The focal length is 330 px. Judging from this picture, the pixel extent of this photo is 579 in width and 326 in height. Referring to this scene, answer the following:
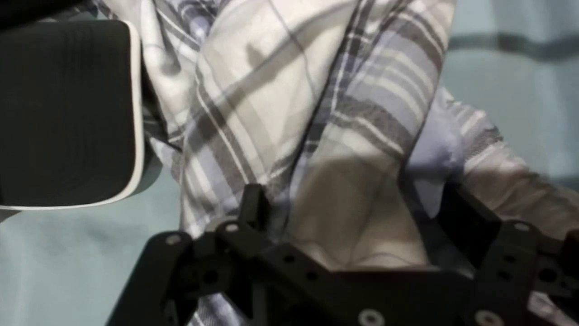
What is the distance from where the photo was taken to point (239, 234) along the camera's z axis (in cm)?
11.2

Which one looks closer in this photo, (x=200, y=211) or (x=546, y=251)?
(x=546, y=251)

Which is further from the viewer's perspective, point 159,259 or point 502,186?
point 502,186

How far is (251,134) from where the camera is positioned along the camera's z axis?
0.15 metres

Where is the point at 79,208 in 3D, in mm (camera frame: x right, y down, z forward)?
(-139, 29, 218)

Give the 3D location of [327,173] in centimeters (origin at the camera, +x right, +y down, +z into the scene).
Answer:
(1.4, 0.4, 13.5)

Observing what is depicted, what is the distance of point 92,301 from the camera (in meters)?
0.21

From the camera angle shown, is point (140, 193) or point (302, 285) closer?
point (302, 285)

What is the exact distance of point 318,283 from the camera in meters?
0.08

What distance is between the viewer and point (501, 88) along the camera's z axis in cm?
20.4

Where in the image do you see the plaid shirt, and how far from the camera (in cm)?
(253, 117), 15.4 cm

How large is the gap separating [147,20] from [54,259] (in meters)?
0.16

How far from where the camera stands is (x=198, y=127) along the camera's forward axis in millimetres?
163

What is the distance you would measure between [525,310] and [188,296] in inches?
3.69

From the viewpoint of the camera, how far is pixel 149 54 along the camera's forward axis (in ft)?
0.61

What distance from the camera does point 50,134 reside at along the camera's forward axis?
0.18 meters

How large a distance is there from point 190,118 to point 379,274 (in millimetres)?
119

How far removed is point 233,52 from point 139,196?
118 millimetres
